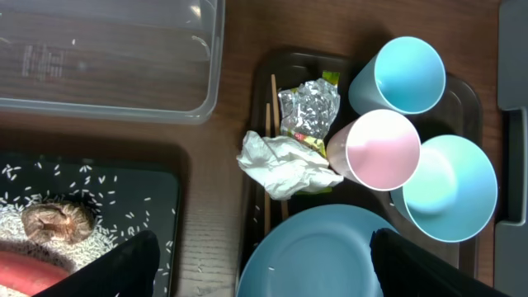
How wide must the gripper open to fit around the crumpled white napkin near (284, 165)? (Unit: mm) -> 65 millimeters
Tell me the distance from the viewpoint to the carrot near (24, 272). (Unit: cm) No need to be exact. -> 26 centimeters
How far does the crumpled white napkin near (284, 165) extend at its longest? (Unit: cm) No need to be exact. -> 10 centimeters
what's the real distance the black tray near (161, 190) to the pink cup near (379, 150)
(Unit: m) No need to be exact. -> 0.25 meters
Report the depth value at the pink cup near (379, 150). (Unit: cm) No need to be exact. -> 29 centimeters
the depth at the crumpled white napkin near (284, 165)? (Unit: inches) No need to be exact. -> 11 inches
